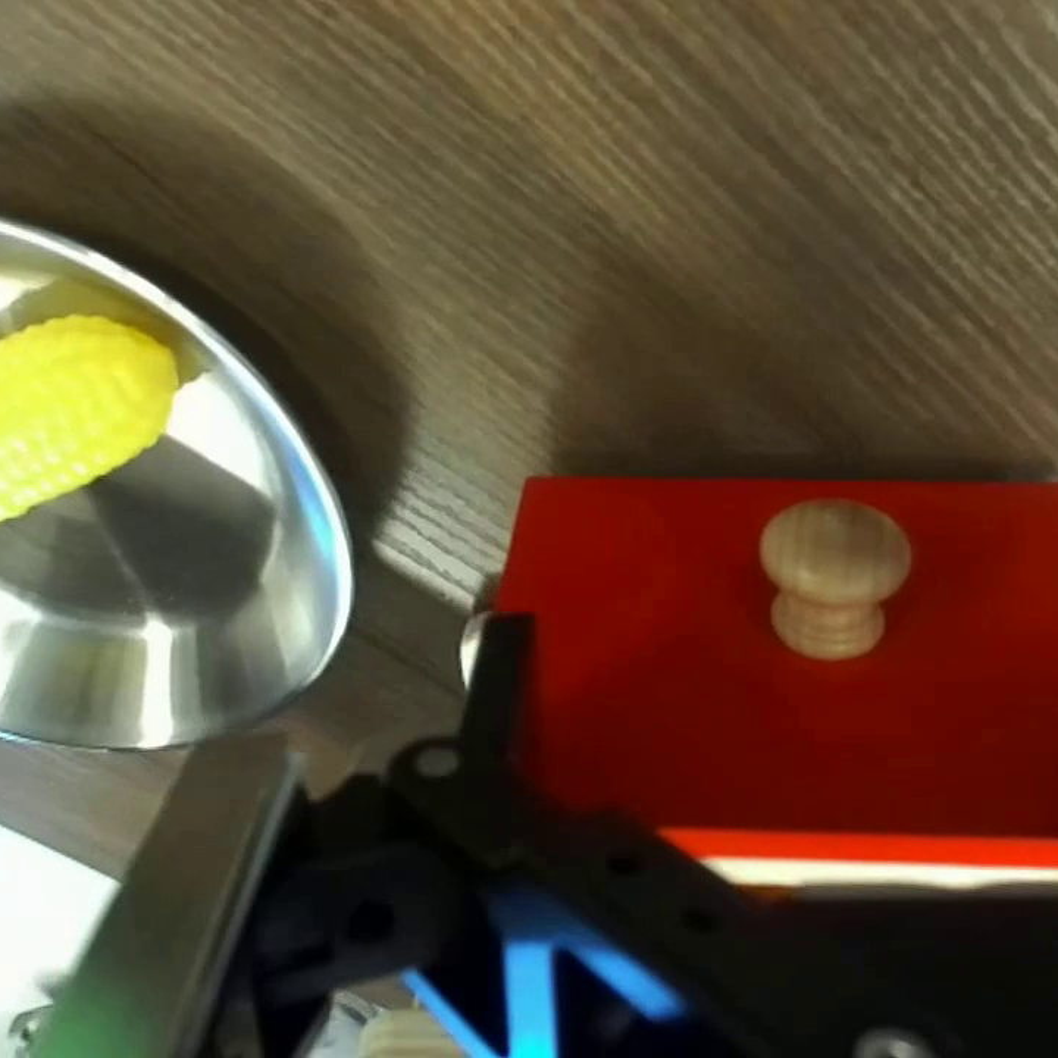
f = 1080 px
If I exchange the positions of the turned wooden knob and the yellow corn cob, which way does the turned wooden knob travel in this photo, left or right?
Left.
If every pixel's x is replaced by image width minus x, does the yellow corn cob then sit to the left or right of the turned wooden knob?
Right.
